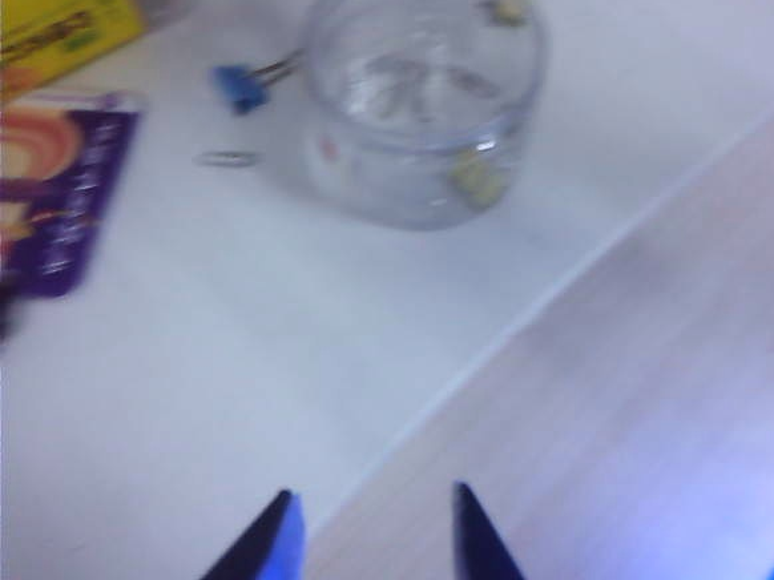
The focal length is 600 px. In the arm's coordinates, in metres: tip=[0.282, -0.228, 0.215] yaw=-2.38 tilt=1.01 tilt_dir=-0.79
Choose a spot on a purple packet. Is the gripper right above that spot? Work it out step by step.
Purple packet: pixel (60, 196)
Going straight down, the gripper lands at: (418, 565)
Error right in the image ≈ -0.166 m
Error up in the image ≈ 0.143 m
Image right, in the arm's axes = (cos(yaw), sin(yaw)) = (cos(-2.38), sin(-2.38)) = (-0.724, -0.690)
Image up, in the arm's axes = (-sin(yaw), cos(yaw)) = (0.690, -0.724)
Move = error right · image right + error up · image up = -0.166 · (-0.724, -0.690) + 0.143 · (0.690, -0.724) = (0.219, 0.011) m
Goal = tip + move = (0.282, -0.228) + (0.219, 0.011) = (0.501, -0.217) m
Length of the move = √(0.219² + 0.011²) = 0.219 m
Lined up (within 0.02 m)? 0.219 ≥ 0.02, so no
